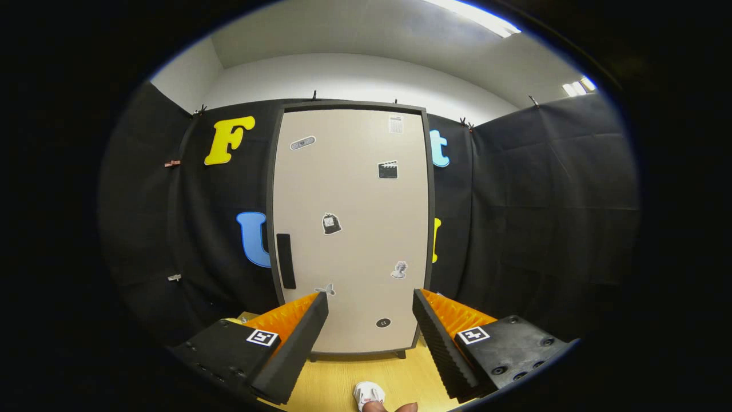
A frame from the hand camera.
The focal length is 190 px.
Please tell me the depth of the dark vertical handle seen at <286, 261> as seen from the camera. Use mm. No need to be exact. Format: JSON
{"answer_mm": 369}

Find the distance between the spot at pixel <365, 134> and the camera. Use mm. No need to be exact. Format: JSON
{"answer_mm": 392}

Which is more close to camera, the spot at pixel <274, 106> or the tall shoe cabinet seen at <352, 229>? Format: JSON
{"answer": "tall shoe cabinet seen at <352, 229>"}

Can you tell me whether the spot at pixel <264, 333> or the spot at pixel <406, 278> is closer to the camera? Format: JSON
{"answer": "spot at pixel <264, 333>"}

